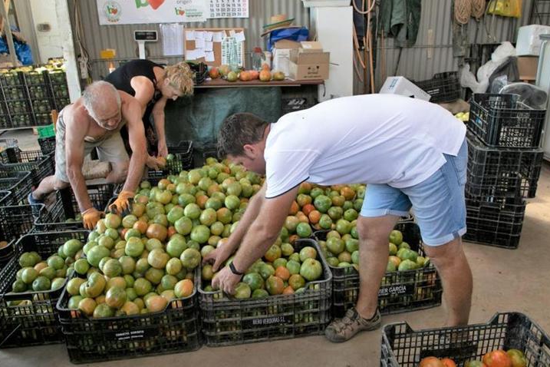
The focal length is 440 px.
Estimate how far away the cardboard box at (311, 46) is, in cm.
581.2
